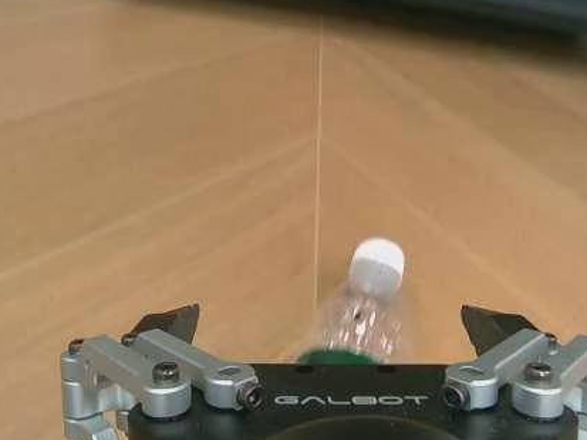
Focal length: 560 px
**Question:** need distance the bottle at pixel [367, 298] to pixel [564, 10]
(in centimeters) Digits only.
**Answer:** 42.3

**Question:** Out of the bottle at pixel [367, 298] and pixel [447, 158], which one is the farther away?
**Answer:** pixel [447, 158]

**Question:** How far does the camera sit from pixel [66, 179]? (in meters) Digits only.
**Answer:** 0.391

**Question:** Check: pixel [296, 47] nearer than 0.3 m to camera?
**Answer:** no

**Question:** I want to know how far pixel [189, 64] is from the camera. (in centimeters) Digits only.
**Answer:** 51.5

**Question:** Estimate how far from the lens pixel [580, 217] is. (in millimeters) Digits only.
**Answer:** 461

